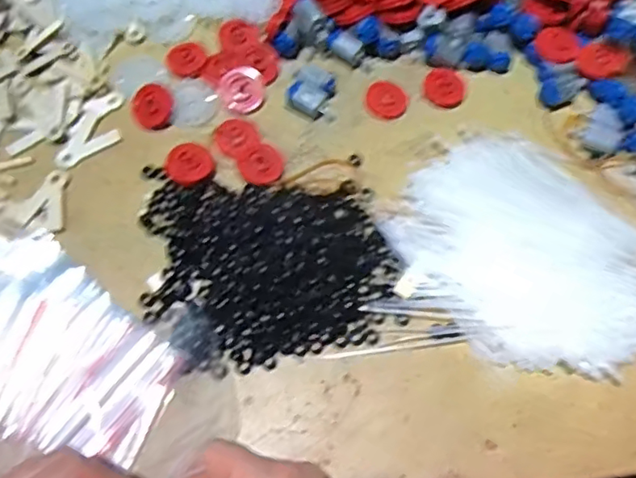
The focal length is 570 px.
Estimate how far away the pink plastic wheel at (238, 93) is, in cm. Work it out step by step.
Edges: (241, 66), (241, 114)
Physical span ≈ 3.6 cm
Span in the image = 114 - 66 = 48 px
Distance = focal length * physical span / span in the image = 570 * 3.6 / 48 = 42.8 cm
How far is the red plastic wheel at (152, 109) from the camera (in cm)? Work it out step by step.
Edges: (152, 82), (152, 130)
Physical span ≈ 3.5 cm
Span in the image = 130 - 82 = 48 px
Distance = focal length * physical span / span in the image = 570 * 3.5 / 48 = 41.6 cm
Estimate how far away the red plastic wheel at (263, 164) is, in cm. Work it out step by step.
Edges: (242, 177), (281, 153)
Physical span ≈ 3.2 cm
Span in the image = sqrt((281 - 242)^2 + (177 - 153)^2) = 46 px
Distance = focal length * physical span / span in the image = 570 * 3.2 / 46 = 39.7 cm
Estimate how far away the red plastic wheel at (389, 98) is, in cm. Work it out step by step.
Edges: (364, 101), (408, 101)
Physical span ≈ 3.3 cm
Span in the image = 408 - 364 = 44 px
Distance = focal length * physical span / span in the image = 570 * 3.3 / 44 = 42.8 cm
